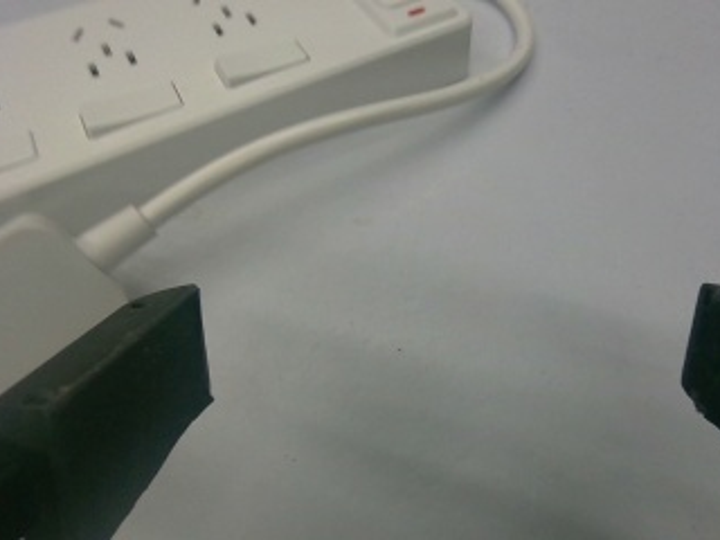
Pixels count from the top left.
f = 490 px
How much distance separates the camera from the spot at column 275, row 291? (in metres)
0.148 meters
How far away does the spot at column 561, row 120 sit from the point where this was shot? (in metres)
0.178 meters
Identify the one closer to the camera: the spot at column 604, row 122 or the spot at column 489, row 417.
The spot at column 489, row 417
Report the depth value at the spot at column 565, row 136. (in metres)
0.173 meters
In three-dimensional space, how far apart are the spot at column 604, row 122 and the spot at column 381, row 304? (in metres)
0.112 meters
How far away does the spot at column 381, row 304 sit from the point where this was shot? (in metres)
0.143 meters
How far does the camera sit from the spot at column 183, row 59? (in metres)
0.171 meters
